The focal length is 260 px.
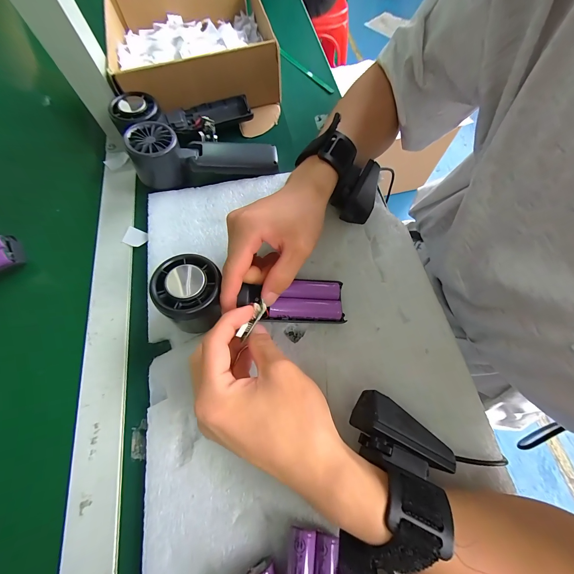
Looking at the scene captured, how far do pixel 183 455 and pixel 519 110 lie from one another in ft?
1.209

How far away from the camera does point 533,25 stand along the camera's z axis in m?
0.171

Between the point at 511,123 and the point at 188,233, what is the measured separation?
0.984 ft

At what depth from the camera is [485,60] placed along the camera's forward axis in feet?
0.658

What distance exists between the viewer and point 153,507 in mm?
192

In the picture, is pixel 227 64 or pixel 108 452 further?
pixel 227 64

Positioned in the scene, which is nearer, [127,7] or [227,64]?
[227,64]

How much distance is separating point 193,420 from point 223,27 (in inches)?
19.35

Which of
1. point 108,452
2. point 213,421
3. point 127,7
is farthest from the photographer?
point 127,7

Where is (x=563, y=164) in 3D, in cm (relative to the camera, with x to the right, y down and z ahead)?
(17.9, -7.9, 16.5)

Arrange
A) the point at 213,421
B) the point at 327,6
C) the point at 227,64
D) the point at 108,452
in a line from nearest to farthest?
the point at 213,421 → the point at 108,452 → the point at 227,64 → the point at 327,6

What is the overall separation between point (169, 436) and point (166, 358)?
0.064m

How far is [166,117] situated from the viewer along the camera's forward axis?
1.019ft

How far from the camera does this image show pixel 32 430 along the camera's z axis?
0.499m

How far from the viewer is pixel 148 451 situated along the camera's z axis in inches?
8.09

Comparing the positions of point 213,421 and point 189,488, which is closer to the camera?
point 213,421

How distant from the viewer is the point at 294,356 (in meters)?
0.236

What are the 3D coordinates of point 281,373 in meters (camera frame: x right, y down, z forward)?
(-0.004, 0.054, 0.159)

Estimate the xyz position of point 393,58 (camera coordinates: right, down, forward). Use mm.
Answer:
(116, -249, 278)

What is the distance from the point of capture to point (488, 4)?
0.179 meters

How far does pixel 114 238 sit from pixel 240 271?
19.2cm

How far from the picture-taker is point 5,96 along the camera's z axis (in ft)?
1.358
